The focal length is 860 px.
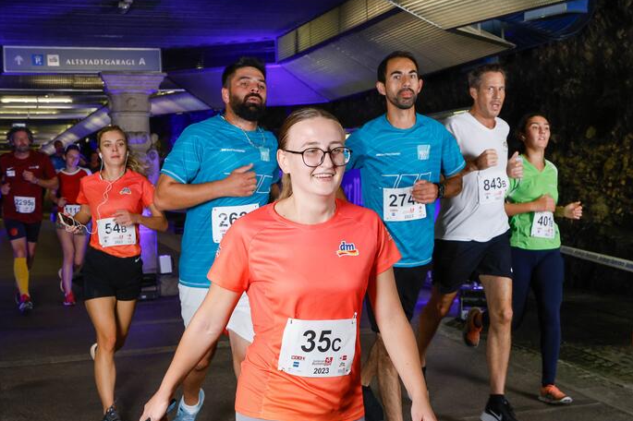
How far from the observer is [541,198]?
18.8 feet

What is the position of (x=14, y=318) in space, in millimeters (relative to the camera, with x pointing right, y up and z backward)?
(-3354, -1197, -9651)

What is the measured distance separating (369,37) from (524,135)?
25.1 feet

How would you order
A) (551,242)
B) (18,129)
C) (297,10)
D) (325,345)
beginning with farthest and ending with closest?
1. (297,10)
2. (18,129)
3. (551,242)
4. (325,345)

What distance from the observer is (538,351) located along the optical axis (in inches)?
291

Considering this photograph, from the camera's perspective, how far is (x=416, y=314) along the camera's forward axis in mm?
9555

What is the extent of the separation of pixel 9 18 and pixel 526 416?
10715mm

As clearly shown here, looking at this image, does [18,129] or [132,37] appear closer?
[18,129]

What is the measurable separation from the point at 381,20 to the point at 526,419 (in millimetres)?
8102

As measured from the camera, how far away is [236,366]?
427 cm

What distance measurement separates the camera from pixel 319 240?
268cm

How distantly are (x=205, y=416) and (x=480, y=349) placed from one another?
112 inches

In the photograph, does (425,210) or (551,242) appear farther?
(551,242)

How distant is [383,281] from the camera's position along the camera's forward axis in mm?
2851

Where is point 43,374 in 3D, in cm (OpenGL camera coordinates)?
(-217, -131, -692)

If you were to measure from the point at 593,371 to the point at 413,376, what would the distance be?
4.33 meters

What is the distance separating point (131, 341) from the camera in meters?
8.28

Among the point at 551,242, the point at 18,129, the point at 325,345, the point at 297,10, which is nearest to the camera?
the point at 325,345

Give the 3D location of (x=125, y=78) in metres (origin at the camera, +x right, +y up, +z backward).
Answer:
(-2.97, 2.06, -13.56)

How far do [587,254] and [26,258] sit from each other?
21.4 ft

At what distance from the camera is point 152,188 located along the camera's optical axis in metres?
5.69

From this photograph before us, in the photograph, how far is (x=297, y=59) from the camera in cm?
1594

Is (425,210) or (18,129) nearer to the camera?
(425,210)
